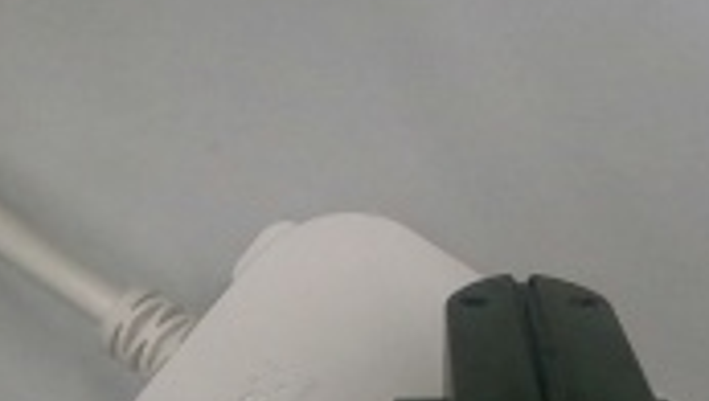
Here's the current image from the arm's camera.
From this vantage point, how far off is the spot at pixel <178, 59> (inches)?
Approx. 7.4 in.
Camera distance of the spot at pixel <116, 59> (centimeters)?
Approx. 18.9 cm.
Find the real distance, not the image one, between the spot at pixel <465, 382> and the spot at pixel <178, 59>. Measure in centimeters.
Approx. 12.5 cm.
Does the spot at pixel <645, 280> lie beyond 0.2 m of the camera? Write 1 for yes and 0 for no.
0
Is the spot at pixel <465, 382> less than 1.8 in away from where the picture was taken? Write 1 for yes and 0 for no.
0
